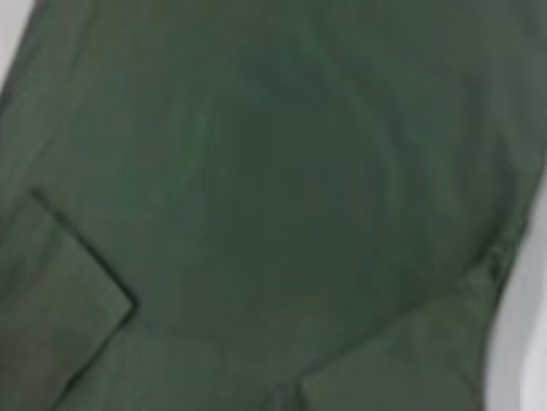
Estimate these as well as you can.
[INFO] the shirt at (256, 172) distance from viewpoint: 359 millimetres
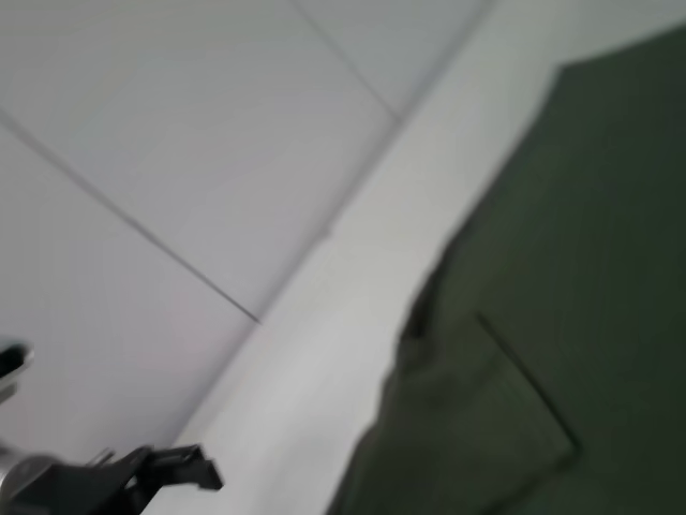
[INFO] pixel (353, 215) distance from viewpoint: 936 millimetres
